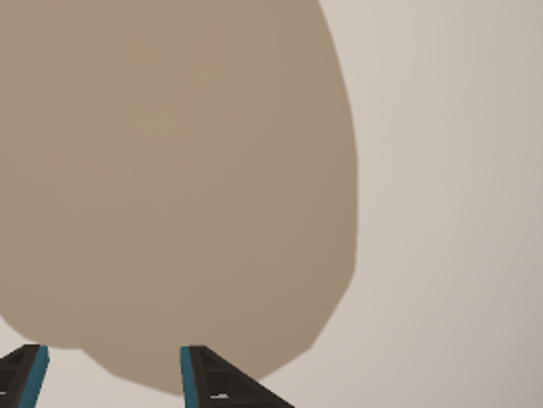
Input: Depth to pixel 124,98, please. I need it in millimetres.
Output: The depth is 155mm.
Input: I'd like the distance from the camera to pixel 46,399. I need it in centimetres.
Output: Maybe 17.8cm.
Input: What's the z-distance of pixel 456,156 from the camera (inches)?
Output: That's 8.2in.
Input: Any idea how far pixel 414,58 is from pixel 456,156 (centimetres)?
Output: Close to 5.2cm.
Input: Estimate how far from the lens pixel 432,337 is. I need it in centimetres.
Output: Roughly 23.8cm from the viewpoint.
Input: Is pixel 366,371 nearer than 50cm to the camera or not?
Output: yes
